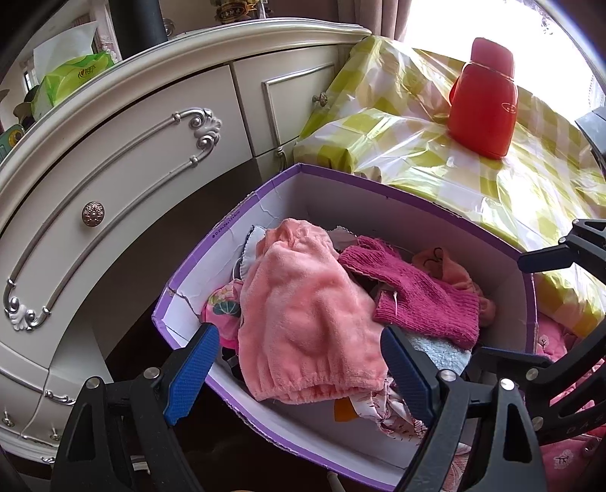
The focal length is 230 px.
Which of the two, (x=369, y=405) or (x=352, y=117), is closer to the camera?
(x=369, y=405)

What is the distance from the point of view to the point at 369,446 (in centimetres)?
18.4

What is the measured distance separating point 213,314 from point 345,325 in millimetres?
145

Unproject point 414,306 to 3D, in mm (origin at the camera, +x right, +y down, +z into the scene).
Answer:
(104, 41, 188)

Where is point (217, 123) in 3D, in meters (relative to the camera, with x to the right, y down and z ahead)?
(-0.105, -0.177, 0.250)

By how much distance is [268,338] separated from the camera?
0.646 feet

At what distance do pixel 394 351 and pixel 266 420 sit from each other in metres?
0.126

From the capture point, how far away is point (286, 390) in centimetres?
17.9

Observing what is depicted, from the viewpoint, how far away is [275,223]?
0.302 m

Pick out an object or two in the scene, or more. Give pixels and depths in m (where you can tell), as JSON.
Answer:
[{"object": "red container", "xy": [483, 110]}, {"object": "cream dresser", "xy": [125, 170], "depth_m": 0.198}]

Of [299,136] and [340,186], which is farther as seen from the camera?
[299,136]

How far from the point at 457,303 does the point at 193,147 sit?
356mm

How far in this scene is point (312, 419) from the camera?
20.8 cm

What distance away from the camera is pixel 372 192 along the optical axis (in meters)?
0.256

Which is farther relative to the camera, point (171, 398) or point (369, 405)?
point (369, 405)

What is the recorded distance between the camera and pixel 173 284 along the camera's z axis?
0.203 m

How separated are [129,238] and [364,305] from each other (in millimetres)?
298

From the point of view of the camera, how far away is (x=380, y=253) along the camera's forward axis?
220 mm
